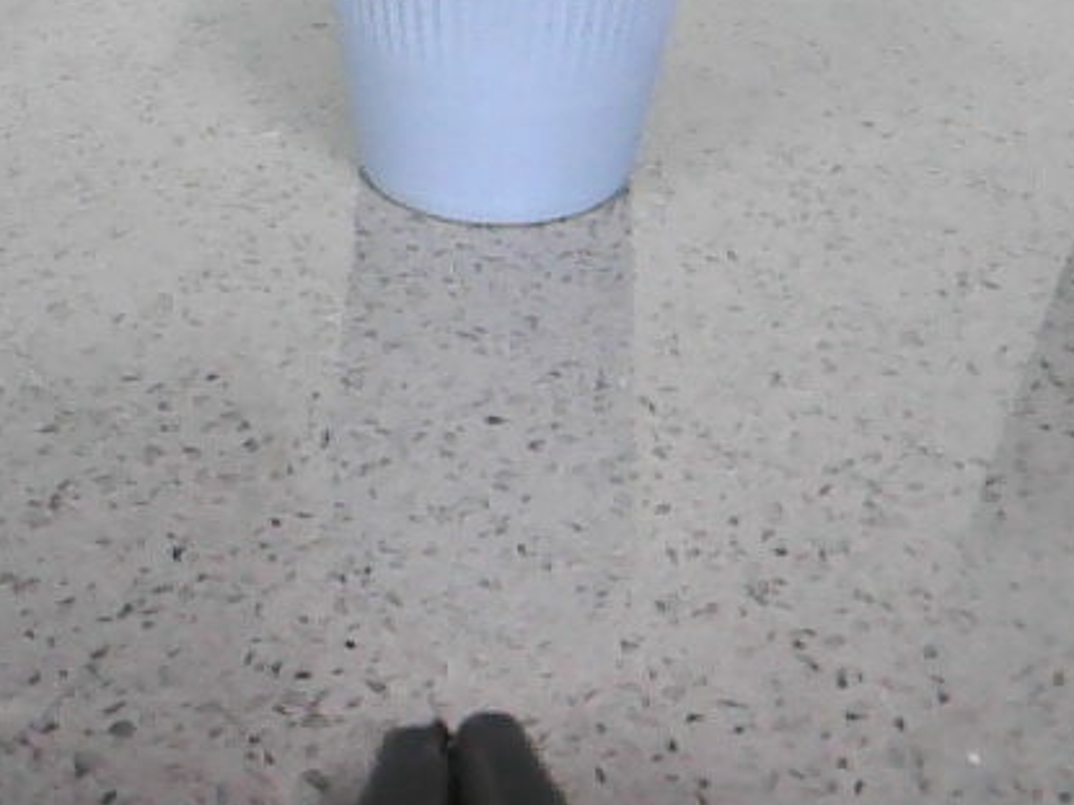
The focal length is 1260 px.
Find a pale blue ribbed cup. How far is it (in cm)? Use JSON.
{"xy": [503, 6], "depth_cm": 21.3}
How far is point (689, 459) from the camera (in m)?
0.191
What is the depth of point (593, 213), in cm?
25.0
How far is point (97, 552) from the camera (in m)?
0.173
